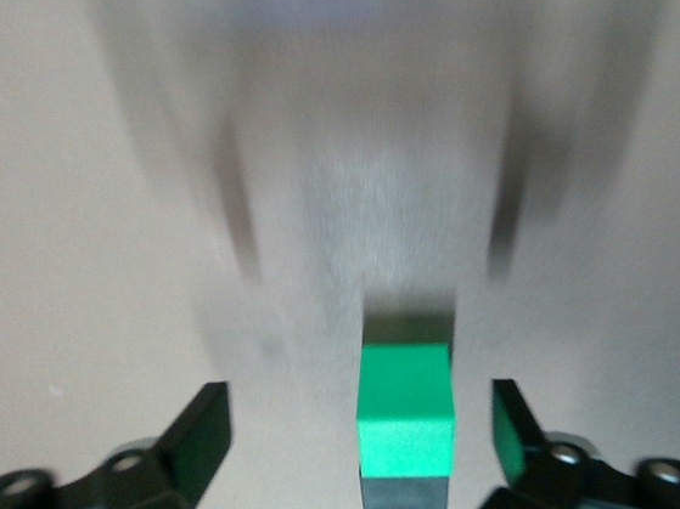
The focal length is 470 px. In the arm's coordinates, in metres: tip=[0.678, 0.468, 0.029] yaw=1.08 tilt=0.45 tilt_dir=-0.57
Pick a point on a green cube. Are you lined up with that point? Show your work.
Green cube: pixel (406, 409)
Where the gripper would land: (368, 317)
Gap right in the picture: about 0.016 m
Gap up in the picture: about -0.011 m
Picture right, in the arm's axes = (cos(yaw), sin(yaw)) = (cos(1.08), sin(1.08)) = (0.471, 0.882)
Picture up, in the arm's axes = (-sin(yaw), cos(yaw)) = (-0.882, 0.471)
Move = gap right * picture right + gap up * picture up = 0.016 * (0.471, 0.882) + (-0.011) * (-0.882, 0.471) = (0.017, 0.009) m
New position = tip + move = (0.678, 0.468) + (0.017, 0.009) = (0.695, 0.477) m
Distance to move = sqrt(0.017^2 + 0.009^2) = 0.019 m
Lined up (within 0.02 m)? 0.019 < 0.02, so yes
